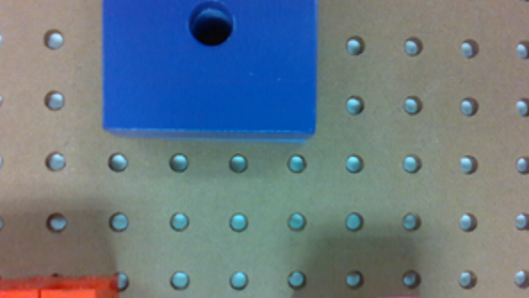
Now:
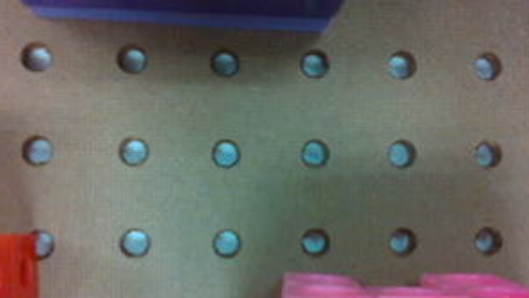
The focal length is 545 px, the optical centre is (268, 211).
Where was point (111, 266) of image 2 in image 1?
[164, 296]
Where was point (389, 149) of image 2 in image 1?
[346, 218]
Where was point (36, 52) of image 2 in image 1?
[117, 158]
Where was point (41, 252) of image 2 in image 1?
[121, 286]
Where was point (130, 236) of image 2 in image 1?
[177, 276]
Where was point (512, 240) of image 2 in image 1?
[427, 278]
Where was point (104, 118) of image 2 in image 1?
[160, 201]
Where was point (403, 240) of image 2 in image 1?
[355, 277]
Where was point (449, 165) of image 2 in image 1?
[386, 229]
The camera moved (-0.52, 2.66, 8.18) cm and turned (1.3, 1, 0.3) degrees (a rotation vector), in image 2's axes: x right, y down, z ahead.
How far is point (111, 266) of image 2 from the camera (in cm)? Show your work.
Same point in image 1: (164, 296)
Lens distortion: small
Without the rotation = (164, 296) rotated by (-1.3, -1, -0.3) degrees = (154, 310)
Parallax in y = 310 - 266 = 44 px
Pixels from centre = 310 - 211 = 99 px
Depth = (focal length · move down - pixels from centre · move ahead) / parallax = (545 · 2.66 - 99 · 8.18) / 44 = (1449.7 - 809.82) / 44 = 639.88 / 44 = 14.5 cm
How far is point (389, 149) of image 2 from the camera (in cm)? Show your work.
Same point in image 1: (346, 218)
Lens distortion: small
Without the rotation = (346, 218) rotated by (-1.3, -1, -0.3) degrees = (336, 230)
Parallax in y = 230 - 149 = 81 px
Pixels from centre = 230 - 211 = 19 px
Depth = (focal length · move down - pixels from centre · move ahead) / parallax = (545 · 2.66 - 19 · 8.18) / 81 = (1449.7 - 155.42) / 81 = 1294.28 / 81 = 16.0 cm
